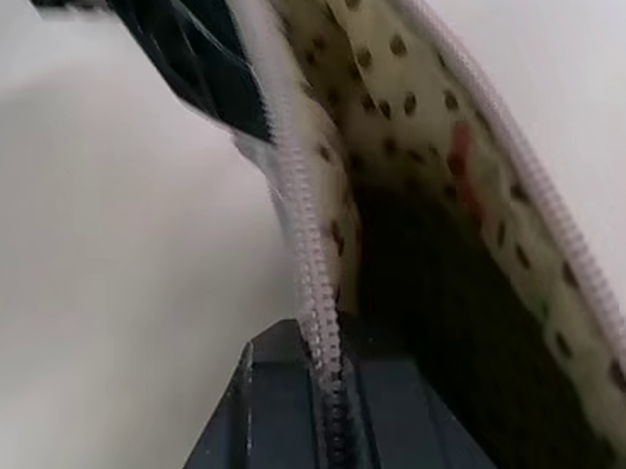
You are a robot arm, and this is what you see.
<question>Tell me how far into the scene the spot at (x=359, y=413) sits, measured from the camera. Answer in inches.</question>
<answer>2.7</answer>
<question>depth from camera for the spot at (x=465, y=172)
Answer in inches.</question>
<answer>3.7</answer>
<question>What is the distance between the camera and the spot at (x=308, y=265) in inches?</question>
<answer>3.1</answer>
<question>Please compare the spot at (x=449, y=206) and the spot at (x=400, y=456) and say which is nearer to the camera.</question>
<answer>spot at (x=400, y=456)</answer>
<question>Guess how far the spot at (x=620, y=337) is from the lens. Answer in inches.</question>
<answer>2.8</answer>
